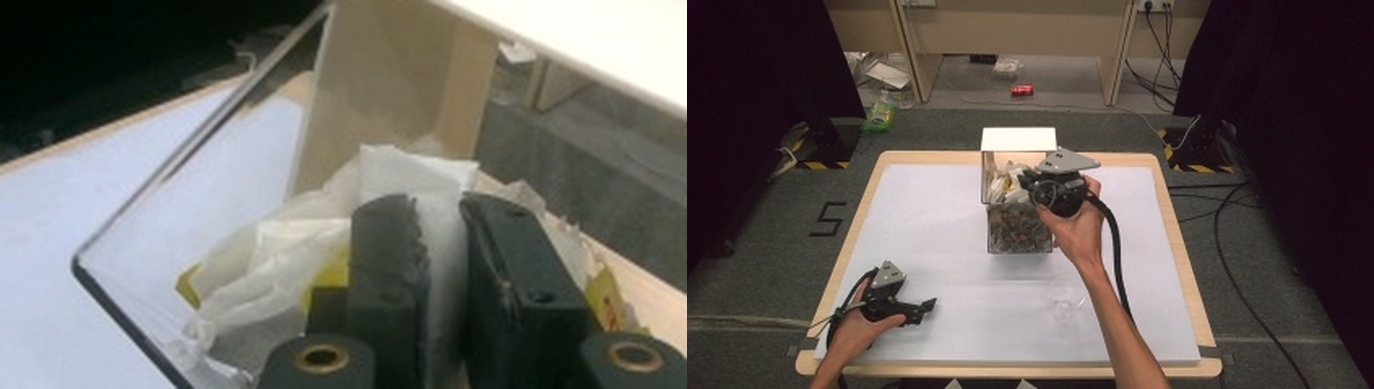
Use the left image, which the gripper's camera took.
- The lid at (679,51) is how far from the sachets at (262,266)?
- 10.2 centimeters
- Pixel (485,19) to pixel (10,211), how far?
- 39.5 centimeters
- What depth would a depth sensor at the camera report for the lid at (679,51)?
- 13.5 centimeters
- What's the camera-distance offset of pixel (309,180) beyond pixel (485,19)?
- 4.9 centimeters
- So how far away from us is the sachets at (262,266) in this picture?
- 15.8 centimeters
